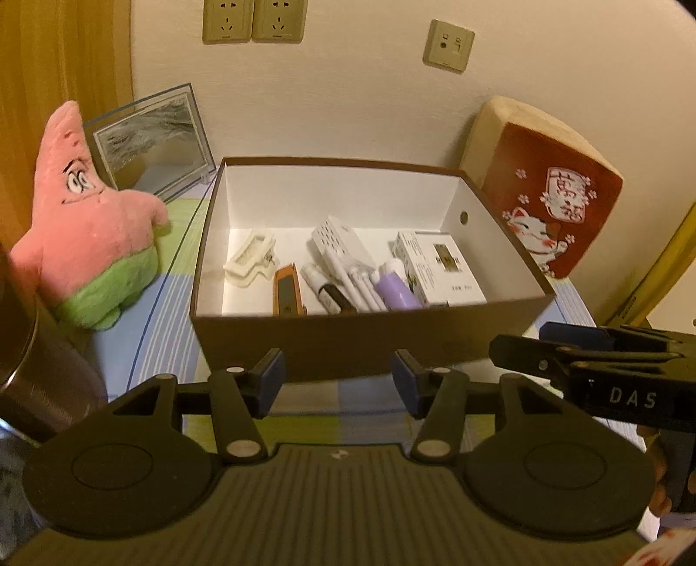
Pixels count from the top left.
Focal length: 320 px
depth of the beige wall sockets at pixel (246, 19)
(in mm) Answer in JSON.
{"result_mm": 383}
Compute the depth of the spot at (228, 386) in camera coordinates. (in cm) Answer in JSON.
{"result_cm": 8.8}
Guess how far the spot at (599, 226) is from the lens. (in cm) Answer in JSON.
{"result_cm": 39.1}
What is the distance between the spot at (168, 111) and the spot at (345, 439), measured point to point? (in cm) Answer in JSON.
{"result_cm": 52.1}
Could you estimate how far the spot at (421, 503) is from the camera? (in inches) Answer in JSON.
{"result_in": 1.8}
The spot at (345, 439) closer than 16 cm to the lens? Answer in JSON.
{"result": false}
